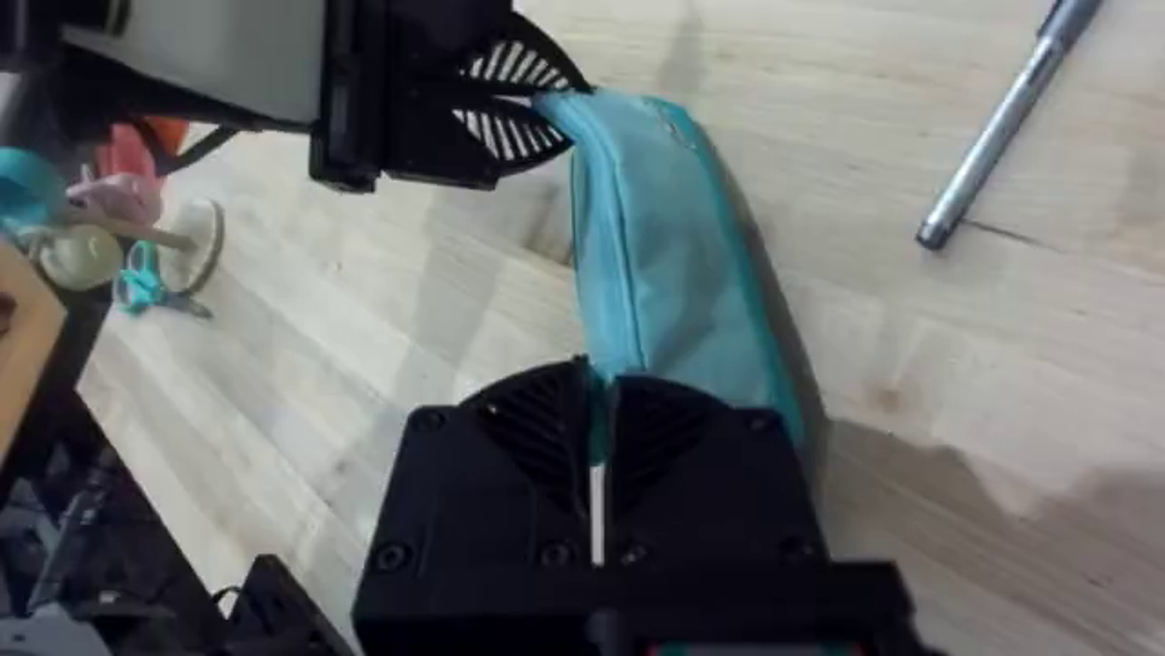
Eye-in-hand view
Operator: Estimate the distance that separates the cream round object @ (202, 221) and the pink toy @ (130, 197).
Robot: About 6.6 cm, straight-line.
